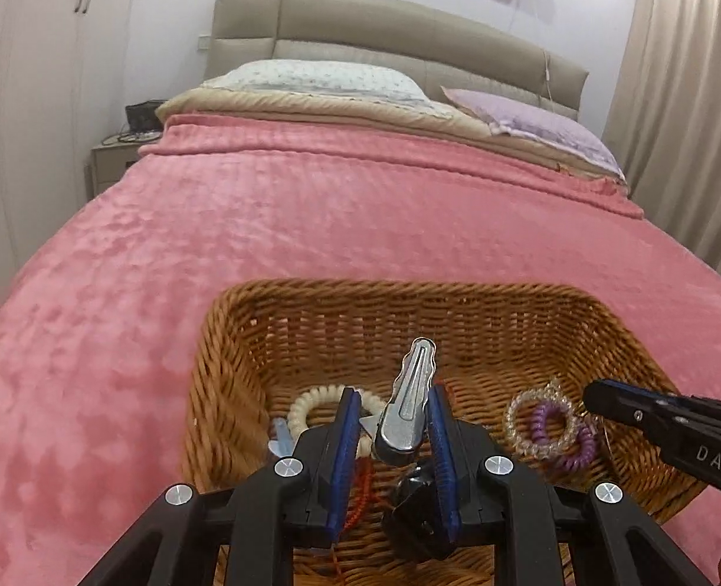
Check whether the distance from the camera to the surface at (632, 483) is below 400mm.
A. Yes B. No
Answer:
A
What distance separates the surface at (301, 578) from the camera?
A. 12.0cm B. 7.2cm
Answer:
A
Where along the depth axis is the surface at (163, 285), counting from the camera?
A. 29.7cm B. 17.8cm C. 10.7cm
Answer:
A
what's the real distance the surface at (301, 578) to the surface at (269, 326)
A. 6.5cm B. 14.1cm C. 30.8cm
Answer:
B
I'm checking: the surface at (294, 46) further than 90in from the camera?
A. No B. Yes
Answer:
A
